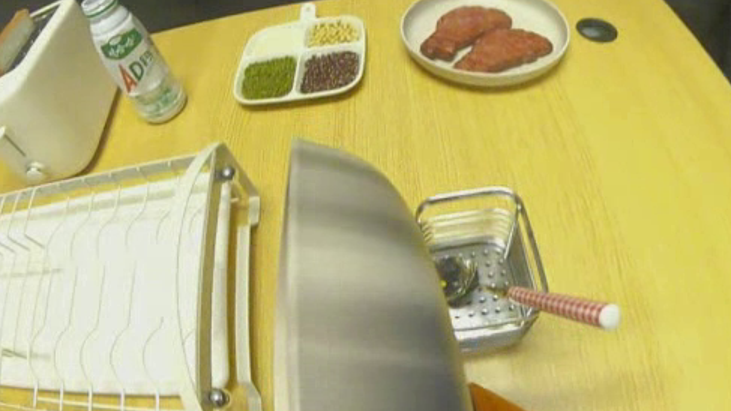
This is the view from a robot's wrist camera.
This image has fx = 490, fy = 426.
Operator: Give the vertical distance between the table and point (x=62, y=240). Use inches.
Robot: Around 0.7 inches.
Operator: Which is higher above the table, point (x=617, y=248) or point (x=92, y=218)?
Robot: Point (x=92, y=218).
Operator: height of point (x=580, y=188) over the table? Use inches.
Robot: Around 0.0 inches.
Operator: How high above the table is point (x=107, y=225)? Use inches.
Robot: Around 0.7 inches.
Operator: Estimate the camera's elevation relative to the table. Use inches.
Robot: Around 14.6 inches.
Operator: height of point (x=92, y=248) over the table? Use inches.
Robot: Around 0.6 inches.
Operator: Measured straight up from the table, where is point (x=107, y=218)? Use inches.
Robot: Around 0.8 inches.
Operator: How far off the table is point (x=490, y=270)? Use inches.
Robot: Around 0.8 inches.
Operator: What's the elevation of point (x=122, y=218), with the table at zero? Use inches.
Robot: Around 0.7 inches.
